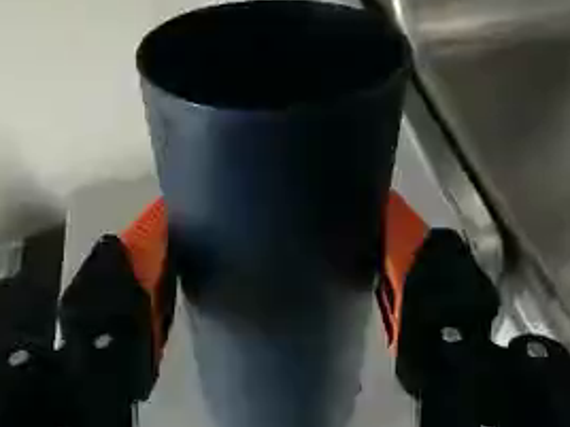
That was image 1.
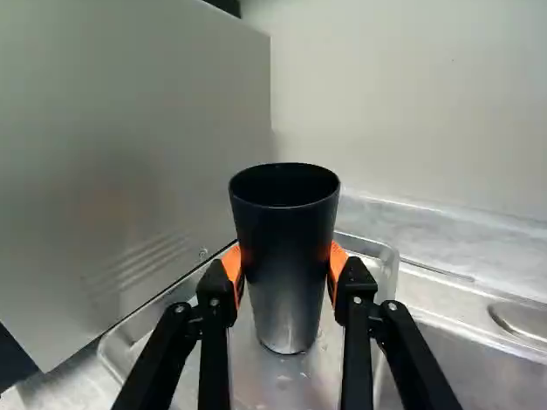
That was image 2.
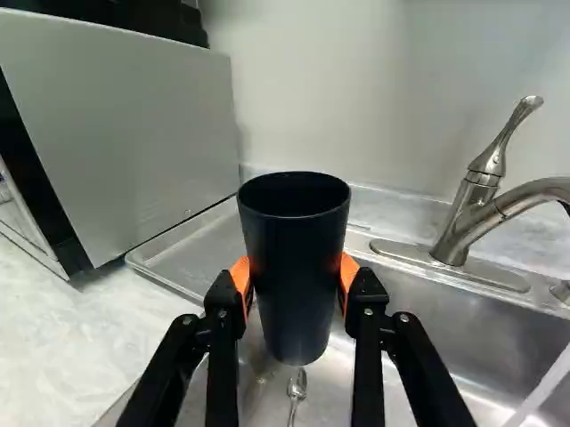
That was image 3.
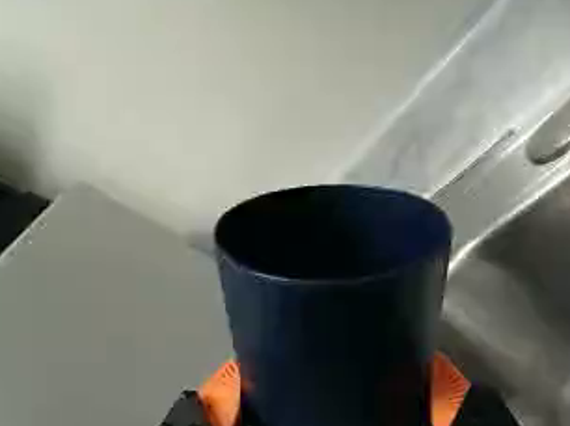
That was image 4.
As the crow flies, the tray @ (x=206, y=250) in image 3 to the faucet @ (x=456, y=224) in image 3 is 431 mm.
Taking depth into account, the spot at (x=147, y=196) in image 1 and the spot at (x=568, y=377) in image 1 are 499 mm apart.
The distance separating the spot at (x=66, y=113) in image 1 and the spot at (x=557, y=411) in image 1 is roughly 570 mm.
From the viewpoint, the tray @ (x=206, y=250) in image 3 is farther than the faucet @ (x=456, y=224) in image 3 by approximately 59 mm.
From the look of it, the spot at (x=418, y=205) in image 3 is 444 mm from the camera.
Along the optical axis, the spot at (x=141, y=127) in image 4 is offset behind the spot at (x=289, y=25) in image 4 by 99 mm.
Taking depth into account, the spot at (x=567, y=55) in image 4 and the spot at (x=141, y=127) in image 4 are 446 mm apart.
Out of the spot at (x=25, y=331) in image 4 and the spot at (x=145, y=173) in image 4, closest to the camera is the spot at (x=25, y=331) in image 4.
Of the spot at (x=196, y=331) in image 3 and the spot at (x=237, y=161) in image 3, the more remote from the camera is the spot at (x=237, y=161) in image 3.
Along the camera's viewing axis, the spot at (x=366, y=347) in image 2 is 94 mm out.
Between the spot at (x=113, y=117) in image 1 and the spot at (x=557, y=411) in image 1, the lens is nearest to the spot at (x=557, y=411) in image 1.
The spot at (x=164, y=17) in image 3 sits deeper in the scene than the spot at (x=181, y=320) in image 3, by 205 mm.
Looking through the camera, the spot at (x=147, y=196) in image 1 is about 569 mm away.
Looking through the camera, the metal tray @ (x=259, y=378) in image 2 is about 185 mm away.
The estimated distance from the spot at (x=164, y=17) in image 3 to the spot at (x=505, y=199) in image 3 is 552 mm.
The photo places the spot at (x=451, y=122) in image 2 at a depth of 278 mm.
